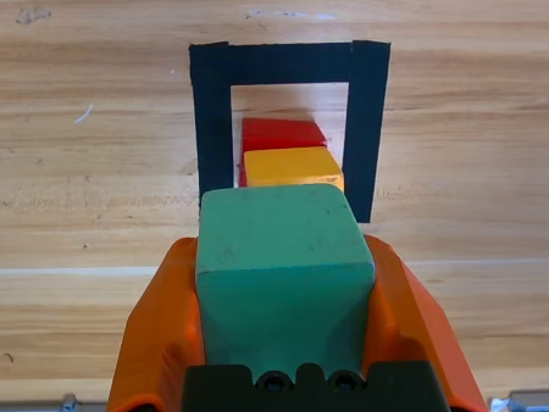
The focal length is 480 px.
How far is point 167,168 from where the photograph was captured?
27.1 cm

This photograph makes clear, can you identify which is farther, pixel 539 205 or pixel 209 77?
pixel 539 205

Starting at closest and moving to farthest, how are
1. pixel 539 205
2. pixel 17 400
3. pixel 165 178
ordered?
pixel 165 178, pixel 539 205, pixel 17 400

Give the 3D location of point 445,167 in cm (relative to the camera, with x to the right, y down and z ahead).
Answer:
(9.8, -2.2, 28.2)

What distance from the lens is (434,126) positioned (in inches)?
10.71

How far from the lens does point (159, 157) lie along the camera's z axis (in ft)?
0.88

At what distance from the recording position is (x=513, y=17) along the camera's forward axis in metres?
0.25

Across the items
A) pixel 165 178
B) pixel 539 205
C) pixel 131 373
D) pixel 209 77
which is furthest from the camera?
pixel 539 205

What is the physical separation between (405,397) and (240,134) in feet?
0.68

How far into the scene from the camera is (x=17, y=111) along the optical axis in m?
0.25

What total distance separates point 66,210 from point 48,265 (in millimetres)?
41

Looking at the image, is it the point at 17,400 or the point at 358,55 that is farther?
the point at 17,400

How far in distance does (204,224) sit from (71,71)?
168 mm

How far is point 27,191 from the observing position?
27.0cm

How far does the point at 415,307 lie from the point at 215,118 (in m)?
0.18

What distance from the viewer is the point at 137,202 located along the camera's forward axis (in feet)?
0.91

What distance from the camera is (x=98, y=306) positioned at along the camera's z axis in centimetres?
30.4

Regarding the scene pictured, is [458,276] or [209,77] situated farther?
[458,276]

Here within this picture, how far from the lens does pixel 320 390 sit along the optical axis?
7.6 centimetres

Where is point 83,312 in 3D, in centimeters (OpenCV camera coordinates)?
(-12.6, 7.0, 30.6)

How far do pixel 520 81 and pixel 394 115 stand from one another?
0.223 ft

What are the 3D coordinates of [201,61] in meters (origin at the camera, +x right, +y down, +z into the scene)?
(-0.038, -0.074, 0.249)
